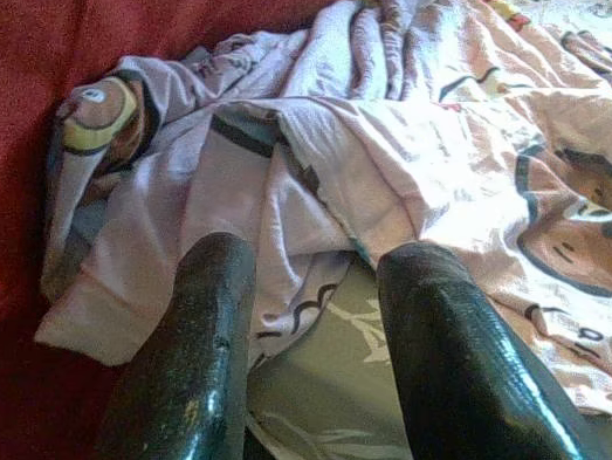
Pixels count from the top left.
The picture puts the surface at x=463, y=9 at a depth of 75.3 cm.
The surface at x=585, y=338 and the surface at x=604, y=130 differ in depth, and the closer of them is the surface at x=585, y=338.
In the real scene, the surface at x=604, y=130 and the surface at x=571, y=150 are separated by 3.1 cm, point to point.
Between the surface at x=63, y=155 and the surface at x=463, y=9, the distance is 69.8 cm.
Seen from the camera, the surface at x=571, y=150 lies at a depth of 47.3 cm.
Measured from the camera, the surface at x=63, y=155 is 25.7 cm away.
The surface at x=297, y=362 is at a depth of 34.0 cm.
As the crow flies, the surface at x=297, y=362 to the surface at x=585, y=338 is 20.4 cm.
